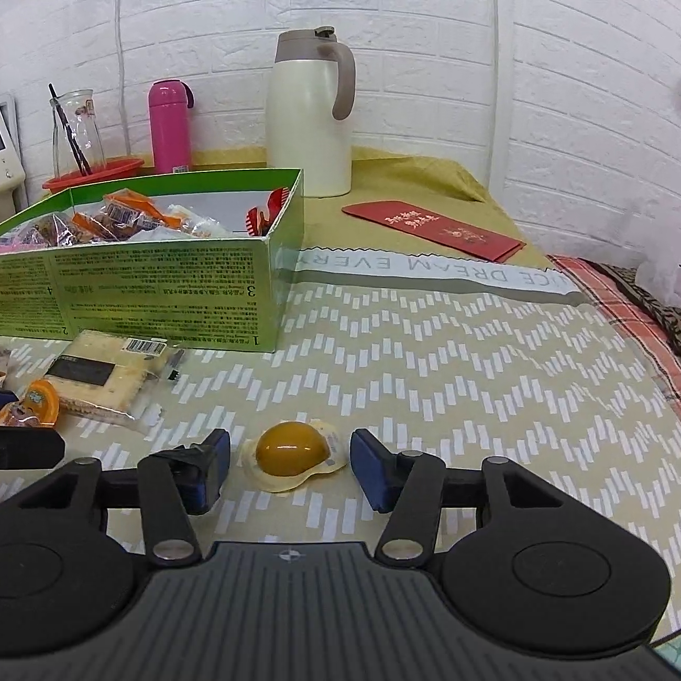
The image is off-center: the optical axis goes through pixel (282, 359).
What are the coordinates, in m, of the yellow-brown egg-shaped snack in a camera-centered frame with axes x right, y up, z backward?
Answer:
[0.000, -0.044, -0.157]
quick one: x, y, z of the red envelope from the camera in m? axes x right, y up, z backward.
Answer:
[0.137, 0.154, -0.458]
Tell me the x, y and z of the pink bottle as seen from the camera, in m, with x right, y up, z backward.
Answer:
[-0.194, 0.393, -0.525]
